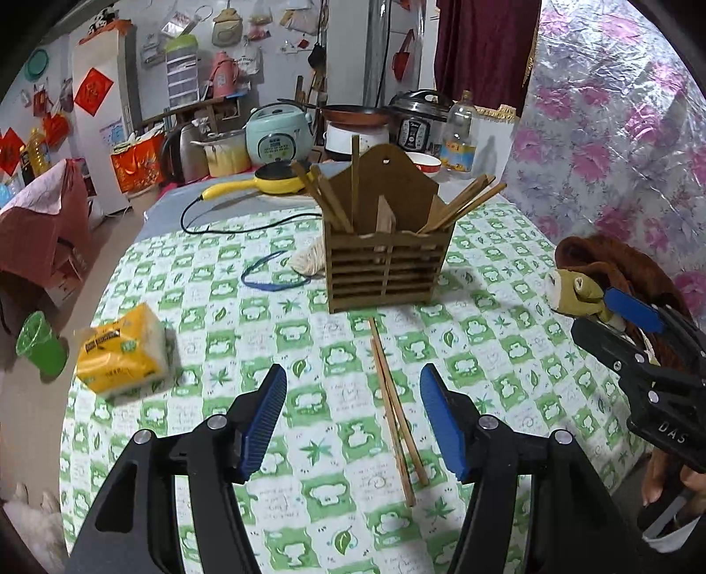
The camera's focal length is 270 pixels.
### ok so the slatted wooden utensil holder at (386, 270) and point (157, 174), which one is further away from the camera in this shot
point (157, 174)

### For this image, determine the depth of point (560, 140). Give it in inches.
17.8

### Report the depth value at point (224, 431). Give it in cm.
7.0

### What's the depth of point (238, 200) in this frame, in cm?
58.1

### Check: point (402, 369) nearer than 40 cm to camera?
yep

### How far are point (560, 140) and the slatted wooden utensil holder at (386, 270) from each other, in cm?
63.5

